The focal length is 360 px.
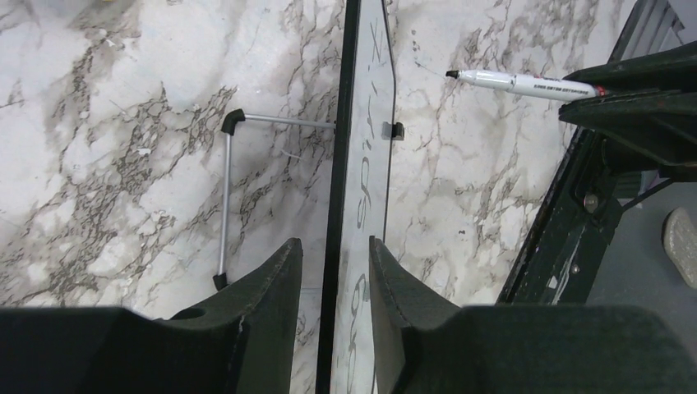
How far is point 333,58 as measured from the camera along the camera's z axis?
35.0 cm

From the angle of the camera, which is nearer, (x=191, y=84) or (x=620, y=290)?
(x=191, y=84)

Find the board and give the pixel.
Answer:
[366, 164]

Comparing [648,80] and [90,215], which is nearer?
[648,80]

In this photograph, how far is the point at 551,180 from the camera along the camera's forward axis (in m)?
0.48

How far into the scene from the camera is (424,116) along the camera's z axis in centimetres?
39.3

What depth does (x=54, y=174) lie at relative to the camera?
25.7 centimetres

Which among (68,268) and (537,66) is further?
(537,66)

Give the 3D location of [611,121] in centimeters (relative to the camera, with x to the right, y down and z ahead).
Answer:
(13.7, -4.2, 18.5)

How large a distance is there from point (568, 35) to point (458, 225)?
1.097 ft

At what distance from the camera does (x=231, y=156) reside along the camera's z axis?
0.31 meters

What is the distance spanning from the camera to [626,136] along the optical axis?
19.5cm

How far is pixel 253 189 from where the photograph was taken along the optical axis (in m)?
0.32

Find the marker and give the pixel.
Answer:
(519, 82)

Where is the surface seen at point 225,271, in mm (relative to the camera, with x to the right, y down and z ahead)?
(-108, 60, 303)

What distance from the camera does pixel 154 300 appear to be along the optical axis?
28.1cm

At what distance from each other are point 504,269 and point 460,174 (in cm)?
13.4

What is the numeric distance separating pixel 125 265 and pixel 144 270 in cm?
1.4

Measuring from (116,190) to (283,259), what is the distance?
8.97 inches
